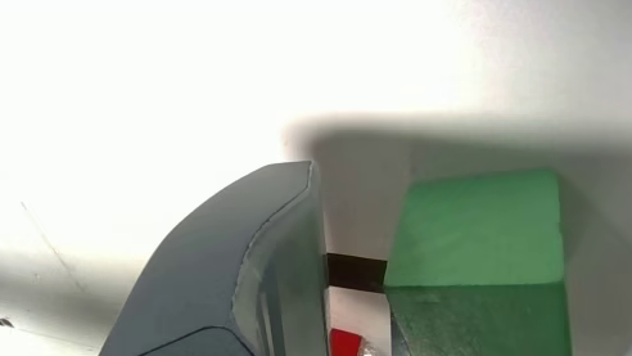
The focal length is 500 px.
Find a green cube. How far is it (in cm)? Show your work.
Position in the image: (475, 273)
Opposite edges: (386, 288), (562, 273)
Size in the image = √((562 - 386)² + (288 - 273)²) = 177 px
True size ≈ 3.8 cm
Depth = focal length × true size / size in the image = 500 × 3.8 / 177 = 10.7 cm
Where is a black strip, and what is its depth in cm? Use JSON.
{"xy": [352, 273], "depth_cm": 18.2}
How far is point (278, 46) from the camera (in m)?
0.130
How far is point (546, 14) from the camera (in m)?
0.106
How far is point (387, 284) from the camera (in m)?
0.119
